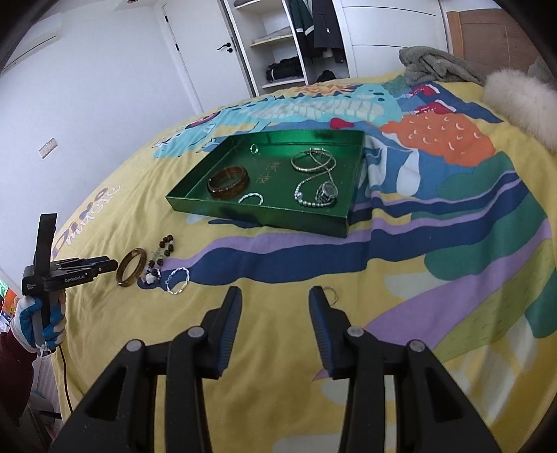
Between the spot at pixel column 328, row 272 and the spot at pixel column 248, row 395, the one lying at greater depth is the spot at pixel column 328, row 272.
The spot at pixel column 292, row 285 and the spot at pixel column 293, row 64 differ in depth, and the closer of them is the spot at pixel column 292, row 285.
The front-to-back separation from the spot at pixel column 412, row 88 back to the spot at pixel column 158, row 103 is 49in.
